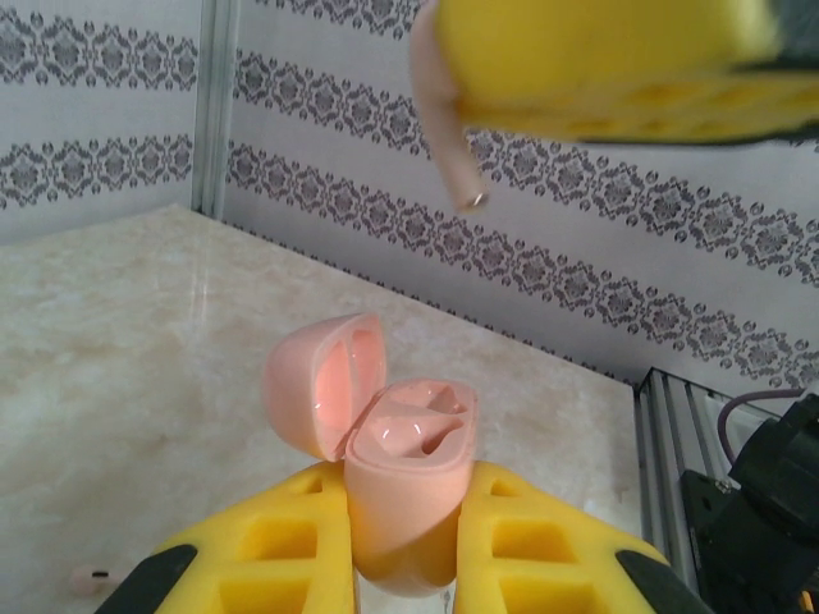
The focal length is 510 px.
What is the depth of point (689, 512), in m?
0.432
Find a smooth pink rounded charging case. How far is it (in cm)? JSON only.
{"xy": [402, 435], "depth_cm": 8.7}
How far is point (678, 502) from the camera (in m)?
0.449
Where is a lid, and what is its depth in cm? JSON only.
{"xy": [325, 371], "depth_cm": 8.3}
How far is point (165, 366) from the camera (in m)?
0.445
